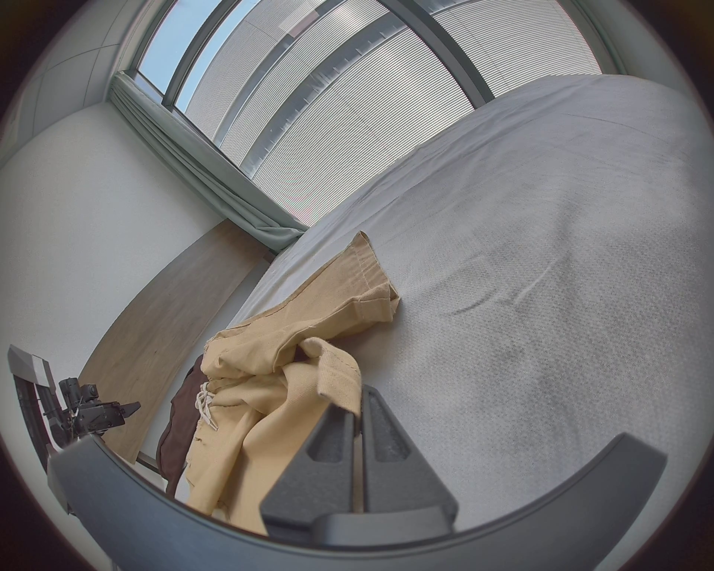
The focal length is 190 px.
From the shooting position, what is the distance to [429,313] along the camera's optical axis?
0.124m

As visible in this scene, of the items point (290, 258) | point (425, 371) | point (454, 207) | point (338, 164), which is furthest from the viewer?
point (338, 164)

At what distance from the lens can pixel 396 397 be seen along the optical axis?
0.099 meters

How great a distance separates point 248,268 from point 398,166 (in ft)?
3.495

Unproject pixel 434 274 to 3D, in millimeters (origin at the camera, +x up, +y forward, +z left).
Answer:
(9, 144, -62)

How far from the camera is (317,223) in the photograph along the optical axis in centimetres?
107.9

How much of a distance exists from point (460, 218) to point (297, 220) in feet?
3.895

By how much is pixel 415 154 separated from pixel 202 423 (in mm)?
955

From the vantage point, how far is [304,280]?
0.407m

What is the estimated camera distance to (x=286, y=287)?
0.480 metres

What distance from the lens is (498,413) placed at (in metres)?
0.059

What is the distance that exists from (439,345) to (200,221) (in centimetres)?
149.8

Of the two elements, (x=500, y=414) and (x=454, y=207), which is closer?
(x=500, y=414)

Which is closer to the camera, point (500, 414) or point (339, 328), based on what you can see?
point (500, 414)

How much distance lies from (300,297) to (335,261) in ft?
0.297

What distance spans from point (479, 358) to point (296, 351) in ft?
0.375

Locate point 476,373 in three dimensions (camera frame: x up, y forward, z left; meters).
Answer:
(-0.041, 0.078, -0.057)

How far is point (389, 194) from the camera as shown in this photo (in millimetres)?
416

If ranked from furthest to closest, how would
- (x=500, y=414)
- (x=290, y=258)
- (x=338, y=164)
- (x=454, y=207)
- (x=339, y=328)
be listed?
1. (x=338, y=164)
2. (x=290, y=258)
3. (x=454, y=207)
4. (x=339, y=328)
5. (x=500, y=414)

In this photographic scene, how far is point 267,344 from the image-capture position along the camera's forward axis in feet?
0.482

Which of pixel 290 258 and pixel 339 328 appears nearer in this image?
pixel 339 328

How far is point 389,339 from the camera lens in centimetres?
13.3

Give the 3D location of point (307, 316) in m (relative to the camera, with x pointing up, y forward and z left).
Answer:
(-0.041, 0.257, 0.065)
